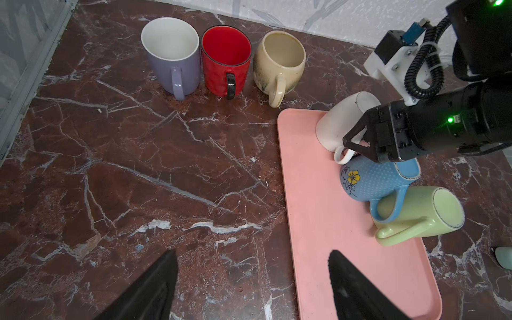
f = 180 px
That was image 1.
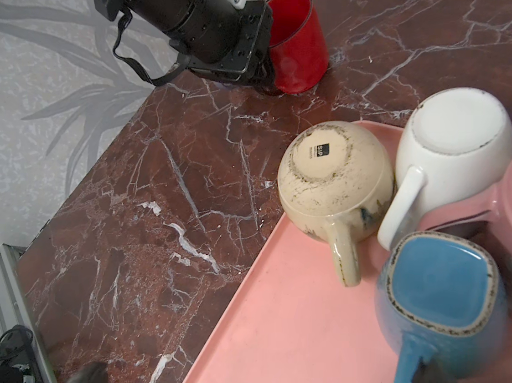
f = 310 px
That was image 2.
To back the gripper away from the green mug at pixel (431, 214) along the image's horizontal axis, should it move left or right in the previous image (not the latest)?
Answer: left
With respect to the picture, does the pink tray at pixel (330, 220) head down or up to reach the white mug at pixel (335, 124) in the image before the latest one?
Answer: up
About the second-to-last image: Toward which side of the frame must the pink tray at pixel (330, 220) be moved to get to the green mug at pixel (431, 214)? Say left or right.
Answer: right
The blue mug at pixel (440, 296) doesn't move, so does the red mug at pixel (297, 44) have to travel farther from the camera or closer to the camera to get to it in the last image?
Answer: closer
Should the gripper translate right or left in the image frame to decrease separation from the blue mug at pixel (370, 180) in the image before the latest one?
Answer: right
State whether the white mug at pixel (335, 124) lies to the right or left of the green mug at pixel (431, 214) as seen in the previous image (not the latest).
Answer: left
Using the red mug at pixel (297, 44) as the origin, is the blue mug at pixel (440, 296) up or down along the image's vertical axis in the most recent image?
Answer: down
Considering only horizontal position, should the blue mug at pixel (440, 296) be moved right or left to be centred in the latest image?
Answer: left
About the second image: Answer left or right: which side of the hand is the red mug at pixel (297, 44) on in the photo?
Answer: right
